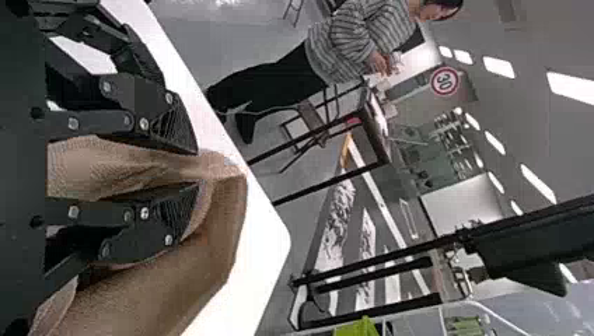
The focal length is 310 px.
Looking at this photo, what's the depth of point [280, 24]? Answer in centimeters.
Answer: 430.9 centimeters
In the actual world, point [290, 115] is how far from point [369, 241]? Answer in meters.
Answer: 1.963 meters
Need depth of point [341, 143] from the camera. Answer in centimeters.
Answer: 478.8 centimeters
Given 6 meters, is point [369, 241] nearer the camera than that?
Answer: yes
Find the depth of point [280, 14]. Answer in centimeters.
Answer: 450.1 centimeters
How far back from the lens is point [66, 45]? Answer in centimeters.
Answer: 39.2 centimeters
